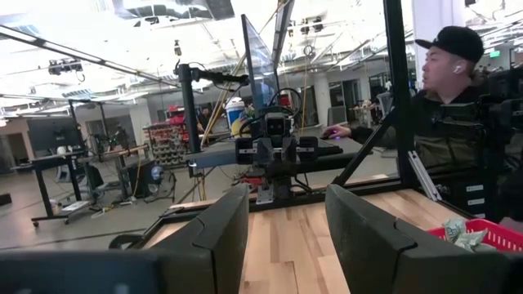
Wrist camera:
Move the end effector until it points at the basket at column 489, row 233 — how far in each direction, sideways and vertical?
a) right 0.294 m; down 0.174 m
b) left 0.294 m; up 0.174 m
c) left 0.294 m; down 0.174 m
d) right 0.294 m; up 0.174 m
a
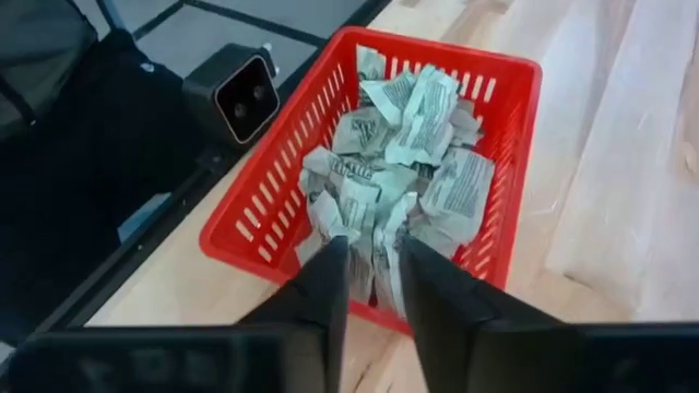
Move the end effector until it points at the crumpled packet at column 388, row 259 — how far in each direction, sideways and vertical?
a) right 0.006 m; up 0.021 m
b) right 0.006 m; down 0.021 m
b
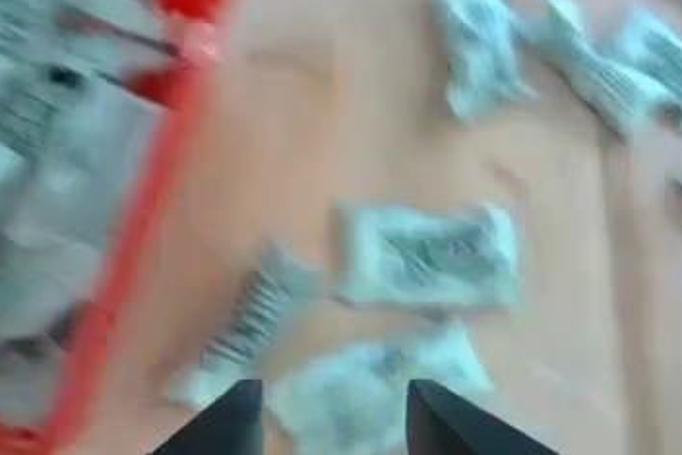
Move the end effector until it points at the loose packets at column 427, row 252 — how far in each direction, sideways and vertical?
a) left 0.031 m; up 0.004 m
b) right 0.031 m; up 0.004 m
b
